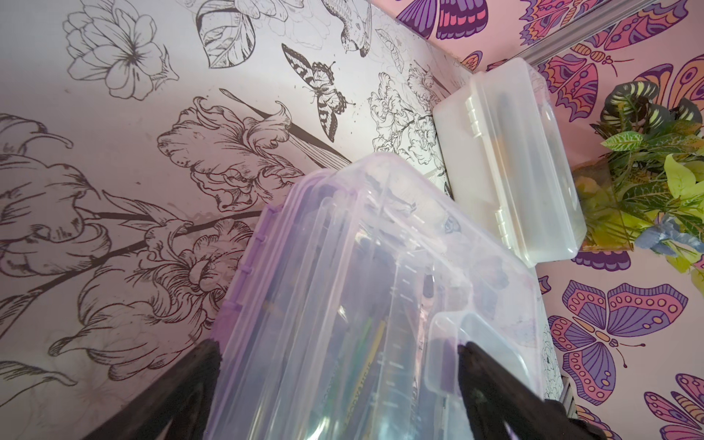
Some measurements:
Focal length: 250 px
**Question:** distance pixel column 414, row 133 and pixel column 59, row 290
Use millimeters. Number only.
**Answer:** 374

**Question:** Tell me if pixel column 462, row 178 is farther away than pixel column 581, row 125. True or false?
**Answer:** false

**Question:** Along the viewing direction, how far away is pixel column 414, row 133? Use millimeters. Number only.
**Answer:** 360

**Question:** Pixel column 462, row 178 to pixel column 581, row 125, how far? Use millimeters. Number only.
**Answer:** 395

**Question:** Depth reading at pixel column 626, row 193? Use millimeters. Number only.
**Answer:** 388

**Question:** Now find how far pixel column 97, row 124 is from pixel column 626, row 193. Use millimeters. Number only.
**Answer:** 641

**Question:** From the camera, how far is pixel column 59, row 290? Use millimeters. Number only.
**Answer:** 123

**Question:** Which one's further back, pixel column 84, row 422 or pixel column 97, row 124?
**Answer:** pixel column 97, row 124

